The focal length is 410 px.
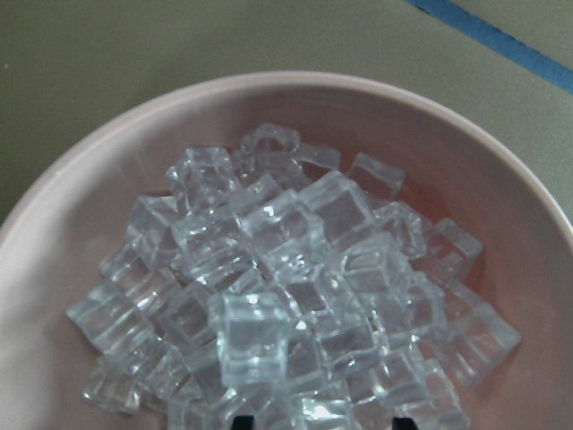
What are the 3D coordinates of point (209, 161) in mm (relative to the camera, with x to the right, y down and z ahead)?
(-31, -20, 161)

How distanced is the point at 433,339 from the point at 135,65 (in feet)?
0.606

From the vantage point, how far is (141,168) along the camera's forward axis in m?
0.149

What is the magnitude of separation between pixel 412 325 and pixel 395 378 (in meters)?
0.024

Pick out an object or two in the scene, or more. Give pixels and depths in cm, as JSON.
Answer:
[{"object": "pink bowl", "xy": [90, 179], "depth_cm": 13.0}]

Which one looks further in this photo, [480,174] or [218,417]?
[218,417]

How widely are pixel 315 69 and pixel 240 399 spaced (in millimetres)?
156

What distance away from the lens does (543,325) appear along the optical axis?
15.0cm

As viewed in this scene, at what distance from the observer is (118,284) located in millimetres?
171

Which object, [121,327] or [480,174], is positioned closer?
[480,174]

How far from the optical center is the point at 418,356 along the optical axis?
0.554 ft

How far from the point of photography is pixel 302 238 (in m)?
0.145

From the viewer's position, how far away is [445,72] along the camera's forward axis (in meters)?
0.210

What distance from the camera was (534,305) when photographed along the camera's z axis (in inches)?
5.96

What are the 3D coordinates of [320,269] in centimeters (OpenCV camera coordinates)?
(1.2, 2.0, 14.8)

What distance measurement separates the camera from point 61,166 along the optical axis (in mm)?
115

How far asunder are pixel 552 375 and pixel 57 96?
0.807 feet

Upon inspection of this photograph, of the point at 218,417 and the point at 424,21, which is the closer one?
the point at 218,417
